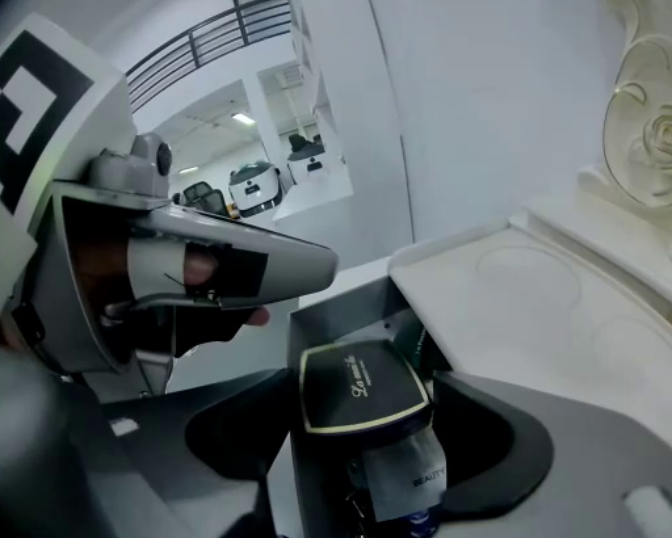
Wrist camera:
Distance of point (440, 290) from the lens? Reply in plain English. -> From the lens, point (440, 290) is about 12.3 cm away.
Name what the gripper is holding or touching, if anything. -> A black case with gold trim
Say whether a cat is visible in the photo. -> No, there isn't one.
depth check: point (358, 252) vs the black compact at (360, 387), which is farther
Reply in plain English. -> Between the black compact at (360, 387) and point (358, 252), the one that lies farther from the camera is point (358, 252).
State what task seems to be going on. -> Putting an item into or taking it out of an open drawer
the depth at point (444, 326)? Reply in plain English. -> Point (444, 326) is at a depth of 10.1 cm.
